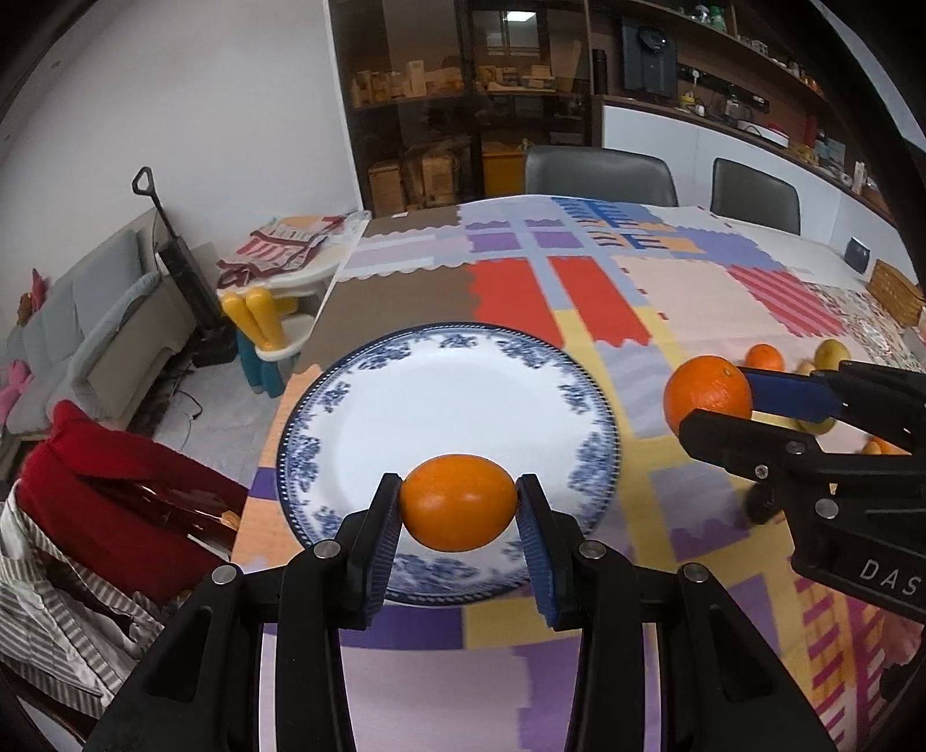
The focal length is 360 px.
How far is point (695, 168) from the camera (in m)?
0.885
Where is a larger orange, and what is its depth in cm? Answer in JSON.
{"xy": [458, 502], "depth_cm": 9.9}
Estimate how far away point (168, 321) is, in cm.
137.0
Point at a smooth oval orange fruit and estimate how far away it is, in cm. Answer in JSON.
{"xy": [763, 356], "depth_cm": 21.5}
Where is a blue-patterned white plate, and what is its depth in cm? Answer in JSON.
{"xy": [422, 393], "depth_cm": 25.5}
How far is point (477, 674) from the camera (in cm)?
13.0
